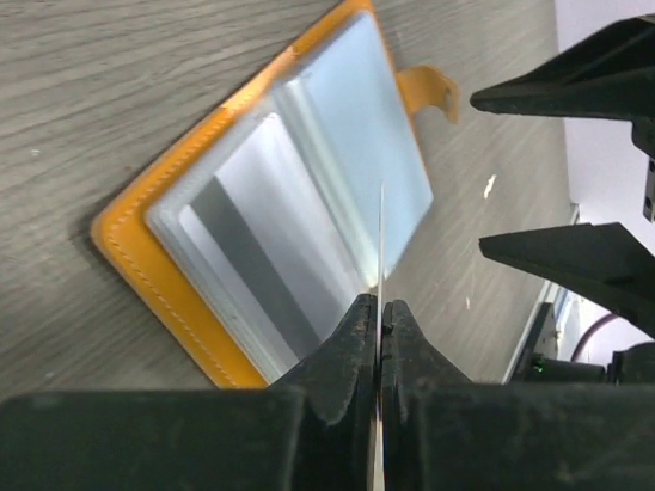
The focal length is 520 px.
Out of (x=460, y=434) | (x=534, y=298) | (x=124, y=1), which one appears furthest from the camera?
(x=534, y=298)

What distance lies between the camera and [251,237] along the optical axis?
0.158 metres

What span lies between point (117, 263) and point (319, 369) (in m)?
0.066

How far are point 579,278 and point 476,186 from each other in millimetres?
132

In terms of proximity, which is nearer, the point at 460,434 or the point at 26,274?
the point at 460,434

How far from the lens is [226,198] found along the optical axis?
15.0 cm

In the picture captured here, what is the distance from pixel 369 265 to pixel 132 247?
10.5 centimetres

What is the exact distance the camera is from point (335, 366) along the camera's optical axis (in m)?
0.092

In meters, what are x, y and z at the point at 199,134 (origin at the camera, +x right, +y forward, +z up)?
(-0.036, 0.152, 0.032)

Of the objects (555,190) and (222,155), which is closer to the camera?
(222,155)

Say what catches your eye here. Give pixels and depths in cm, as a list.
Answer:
- thin credit card (380, 235): 21.7 cm

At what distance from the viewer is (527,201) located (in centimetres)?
45.4

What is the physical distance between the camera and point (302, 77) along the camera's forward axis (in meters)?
0.173

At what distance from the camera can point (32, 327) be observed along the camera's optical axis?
122mm

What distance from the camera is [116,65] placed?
0.136 meters

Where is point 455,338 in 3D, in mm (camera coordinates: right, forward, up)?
(83, 323, -60)

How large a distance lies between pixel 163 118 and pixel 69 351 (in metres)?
0.065

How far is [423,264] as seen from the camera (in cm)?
28.1
